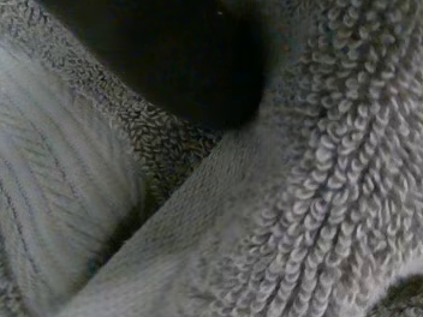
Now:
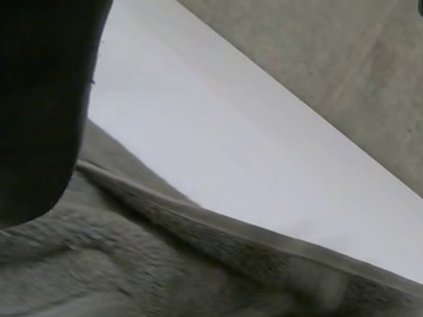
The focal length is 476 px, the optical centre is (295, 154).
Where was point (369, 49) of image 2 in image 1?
out of view
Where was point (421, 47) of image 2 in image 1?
out of view
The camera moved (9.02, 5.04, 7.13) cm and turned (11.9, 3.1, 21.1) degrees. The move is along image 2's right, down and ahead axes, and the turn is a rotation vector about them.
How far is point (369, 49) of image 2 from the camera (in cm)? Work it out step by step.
Match in image 1: out of view, so can't triangulate
Depth by eye ≈ 59.9 cm
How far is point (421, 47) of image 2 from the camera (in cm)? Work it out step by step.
Match in image 1: out of view, so can't triangulate
Depth by eye ≈ 56.3 cm
